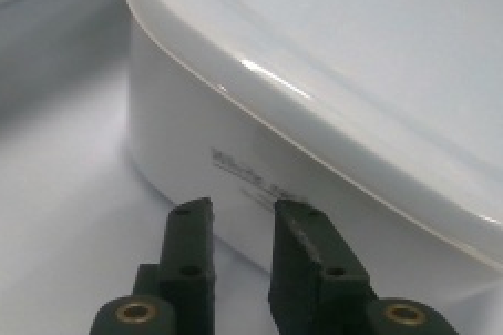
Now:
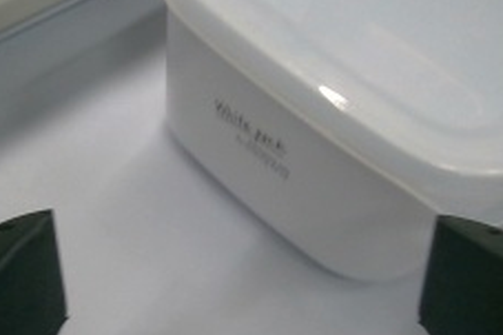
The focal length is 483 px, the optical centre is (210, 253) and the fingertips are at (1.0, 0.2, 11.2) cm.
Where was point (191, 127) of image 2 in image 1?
[166, 166]
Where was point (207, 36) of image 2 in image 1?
[187, 67]
